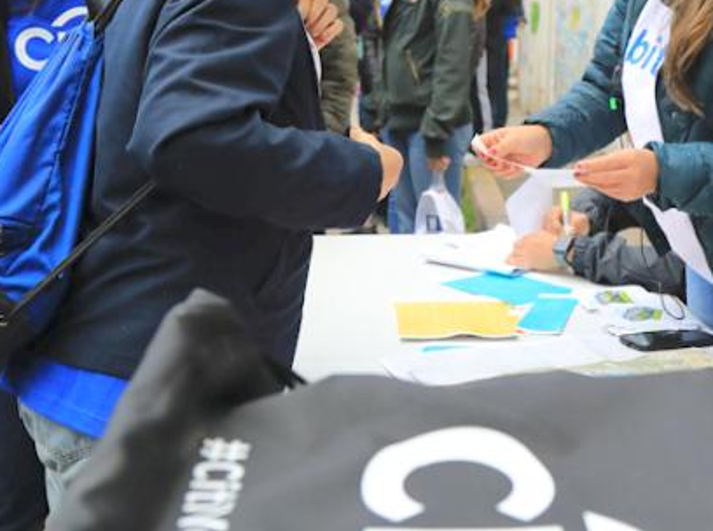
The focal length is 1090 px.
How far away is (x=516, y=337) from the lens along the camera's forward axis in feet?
7.59

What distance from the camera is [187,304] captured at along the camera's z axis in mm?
689

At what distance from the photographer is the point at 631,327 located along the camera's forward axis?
2.35 m

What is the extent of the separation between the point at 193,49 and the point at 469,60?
13.0 ft

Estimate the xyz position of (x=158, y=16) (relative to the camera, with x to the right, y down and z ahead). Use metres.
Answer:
(-0.27, -0.34, 1.45)

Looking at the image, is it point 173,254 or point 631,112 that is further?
point 631,112

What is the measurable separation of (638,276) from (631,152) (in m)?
0.75

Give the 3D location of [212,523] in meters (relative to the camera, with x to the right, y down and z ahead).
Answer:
(-0.08, 0.14, 0.60)

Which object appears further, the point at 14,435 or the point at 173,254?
the point at 14,435

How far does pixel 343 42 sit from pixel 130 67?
7.43 feet

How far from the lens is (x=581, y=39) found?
11.1m

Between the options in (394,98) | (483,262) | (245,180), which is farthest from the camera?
(394,98)

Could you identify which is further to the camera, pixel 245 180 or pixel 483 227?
pixel 483 227

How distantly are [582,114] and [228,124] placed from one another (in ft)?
4.55

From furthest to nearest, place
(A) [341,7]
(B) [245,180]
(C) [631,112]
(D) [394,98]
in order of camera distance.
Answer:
(D) [394,98]
(A) [341,7]
(C) [631,112]
(B) [245,180]

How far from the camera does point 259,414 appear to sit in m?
0.68

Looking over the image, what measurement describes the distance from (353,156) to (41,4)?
0.79m

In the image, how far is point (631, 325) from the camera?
2356 mm

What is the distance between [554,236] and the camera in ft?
9.19

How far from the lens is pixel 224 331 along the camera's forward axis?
0.70m

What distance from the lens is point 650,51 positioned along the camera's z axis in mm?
2221

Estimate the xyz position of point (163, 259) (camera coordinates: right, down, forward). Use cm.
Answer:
(-27, -1, 153)

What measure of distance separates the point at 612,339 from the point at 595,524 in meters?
1.70
